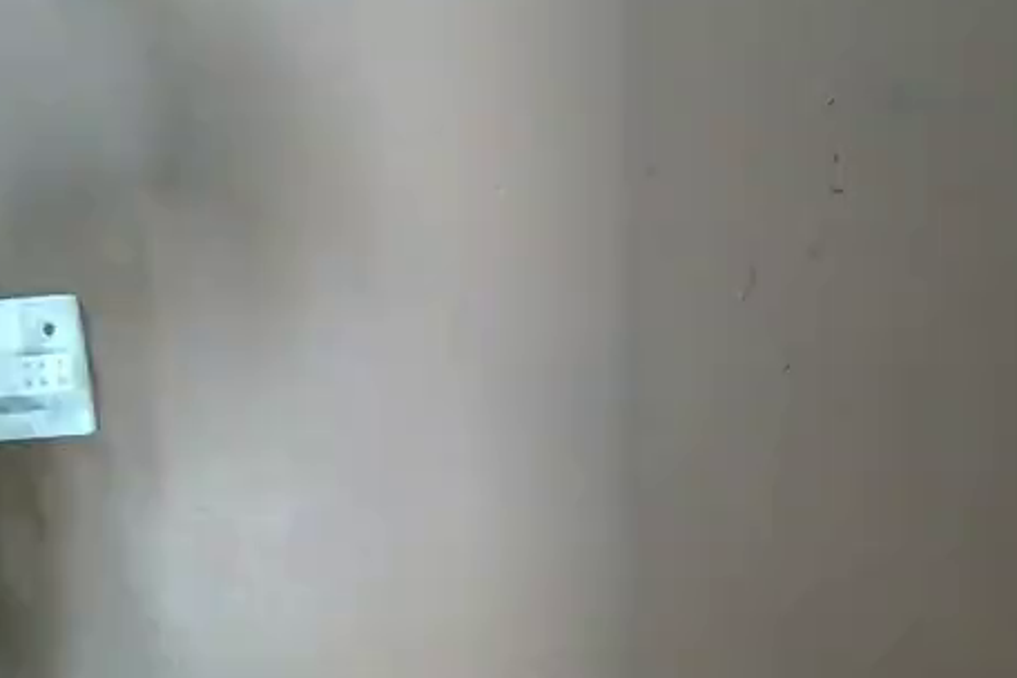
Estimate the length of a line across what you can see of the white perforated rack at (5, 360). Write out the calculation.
True span: about 10.0 cm
Edges: (10, 299), (10, 438)
Apparent span = 438 - 299 = 139 px
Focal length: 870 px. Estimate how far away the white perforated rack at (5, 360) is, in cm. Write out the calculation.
Depth = focal length * true span / apparent span = 870 * 10.0 / 139 = 62.6 cm
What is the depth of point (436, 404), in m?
0.60
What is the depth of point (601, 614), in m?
0.61
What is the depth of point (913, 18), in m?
0.56
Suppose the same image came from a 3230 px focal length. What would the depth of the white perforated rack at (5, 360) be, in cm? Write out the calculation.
Depth = focal length * true span / apparent span = 3230 * 10.0 / 139 = 232.4 cm
